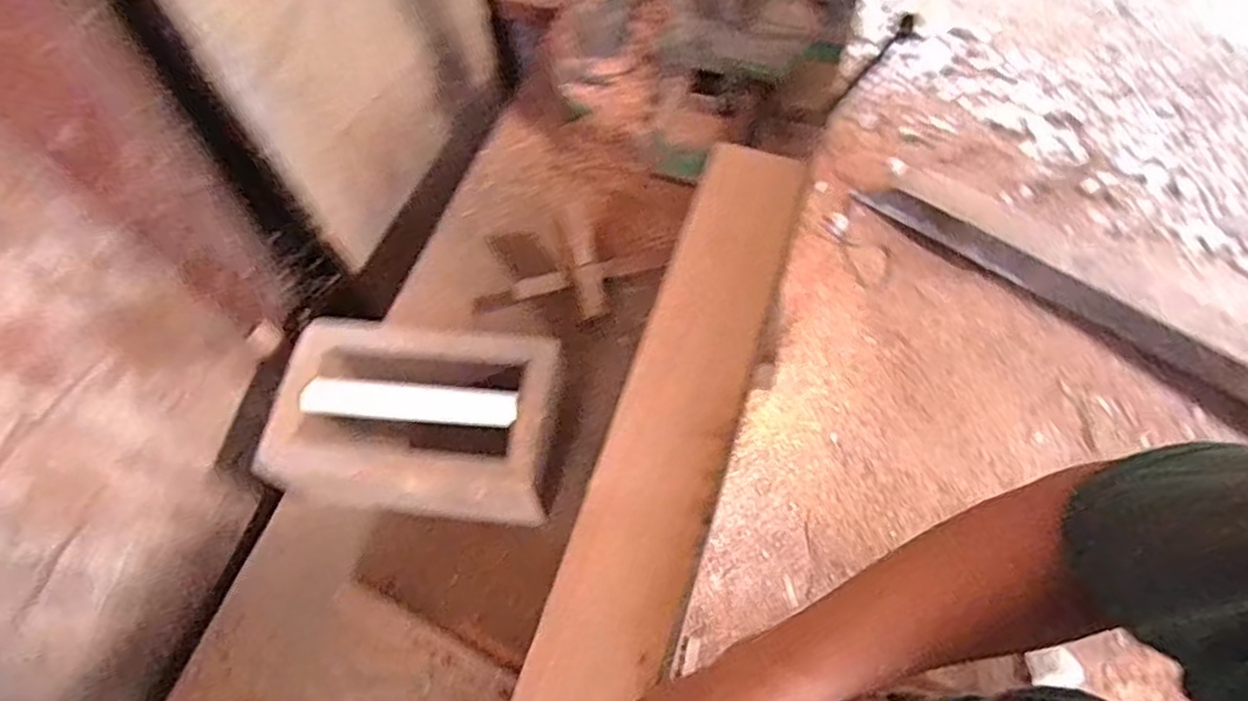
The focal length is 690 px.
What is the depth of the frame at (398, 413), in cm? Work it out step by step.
Edges: (271, 405), (552, 437)
Real span ≈ 26.8 cm
Span in the image = √((552 - 271)² + (437 - 405)²) = 283 px
Distance from the camera = focal length × real span / span in the image = 690 × 26.8 / 283 = 65.3 cm
